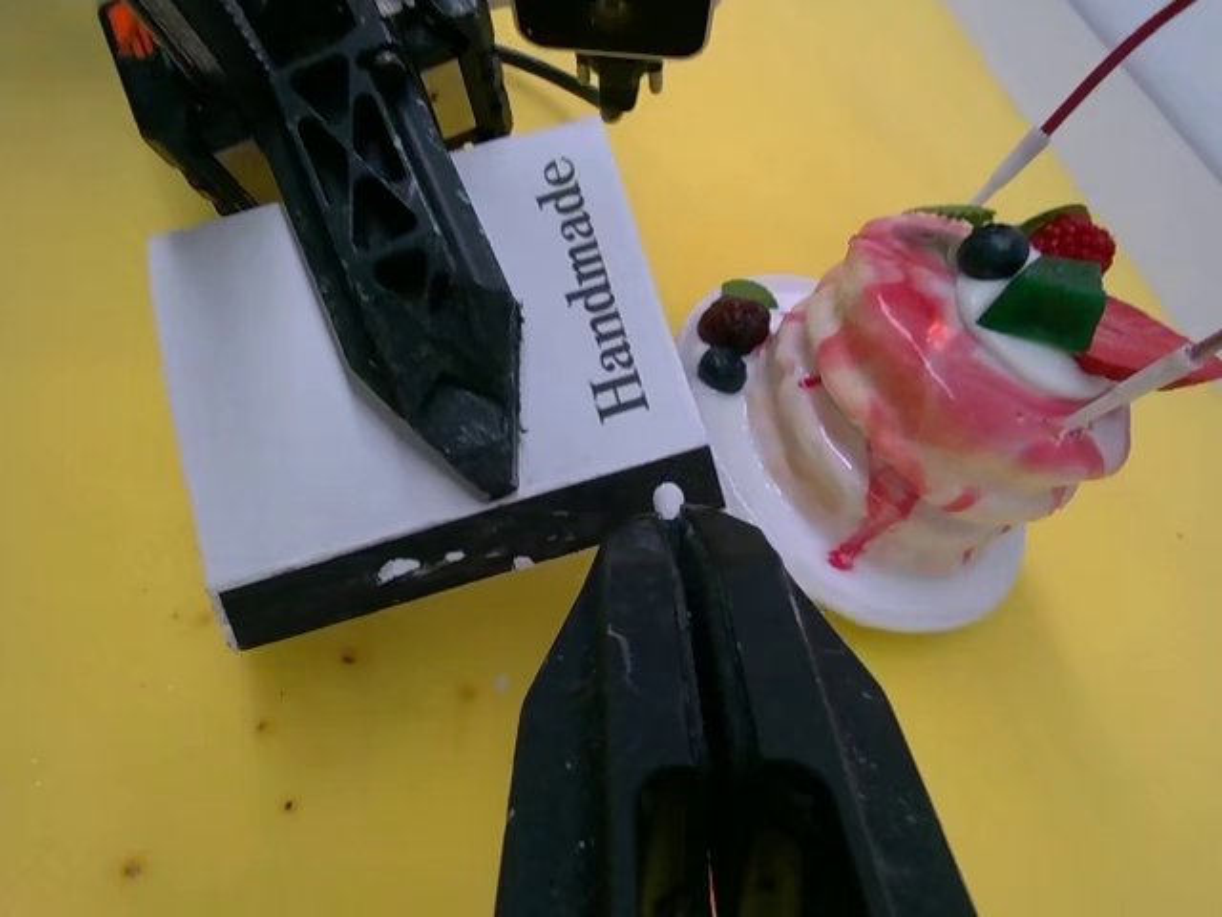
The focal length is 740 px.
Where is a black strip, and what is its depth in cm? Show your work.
Position in the image: (558, 524)
Opposite edges: (230, 620), (715, 476)
Size in the image = √((715 - 230)² + (620 - 476)²) = 506 px
True size ≈ 8.0 cm
Distance = focal length · true size / size in the image = 740 · 8.0 / 506 = 11.7 cm
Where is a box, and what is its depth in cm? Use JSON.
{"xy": [333, 520], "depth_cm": 11.5}
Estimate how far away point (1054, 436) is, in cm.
16.1
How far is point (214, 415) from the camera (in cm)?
11.9
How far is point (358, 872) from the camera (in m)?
0.132
